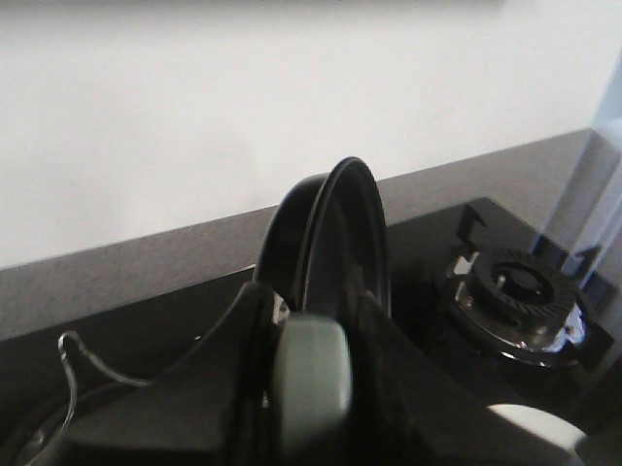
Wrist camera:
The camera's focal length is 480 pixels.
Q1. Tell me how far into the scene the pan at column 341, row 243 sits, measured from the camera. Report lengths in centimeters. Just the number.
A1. 24.2

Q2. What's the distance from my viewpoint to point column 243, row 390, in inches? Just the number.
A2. 3.0

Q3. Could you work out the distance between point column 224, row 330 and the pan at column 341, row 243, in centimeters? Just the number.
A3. 15.3

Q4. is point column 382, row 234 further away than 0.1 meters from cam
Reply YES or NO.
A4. YES

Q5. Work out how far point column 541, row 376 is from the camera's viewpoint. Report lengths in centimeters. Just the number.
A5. 47.5

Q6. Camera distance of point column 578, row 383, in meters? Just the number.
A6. 0.475

